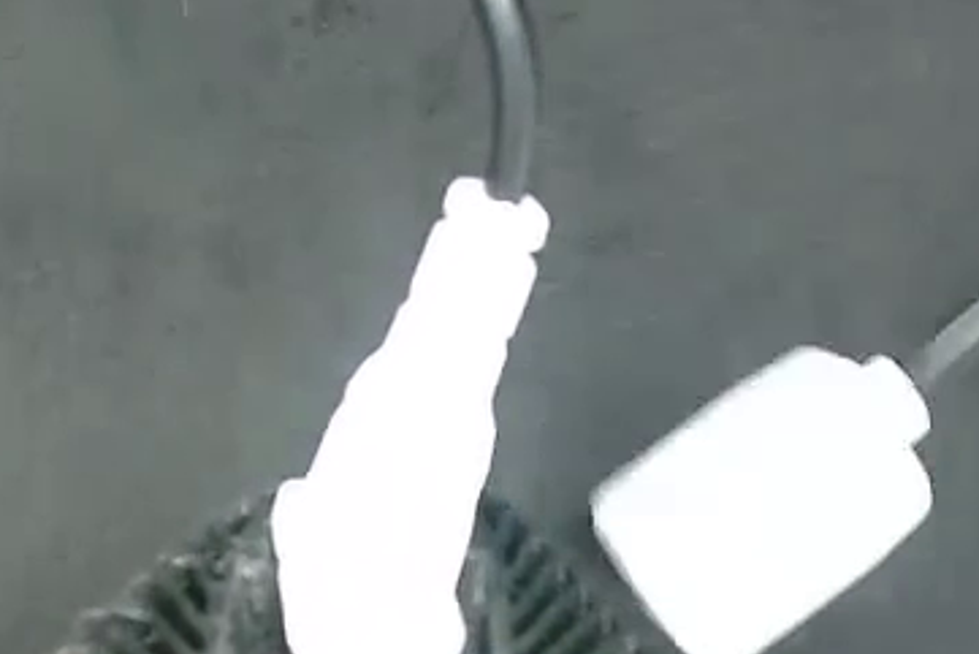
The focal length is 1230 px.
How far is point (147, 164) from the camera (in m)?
0.194
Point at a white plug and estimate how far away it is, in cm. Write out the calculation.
Location: (793, 481)
Opposite edges: (710, 403), (847, 585)
Span in the image = √((847 - 710)² + (585 - 403)²) = 228 px
Real span ≈ 3.8 cm
Depth = focal length · real span / span in the image = 1230 · 3.8 / 228 = 20.5 cm
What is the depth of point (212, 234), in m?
0.198
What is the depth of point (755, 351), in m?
0.217
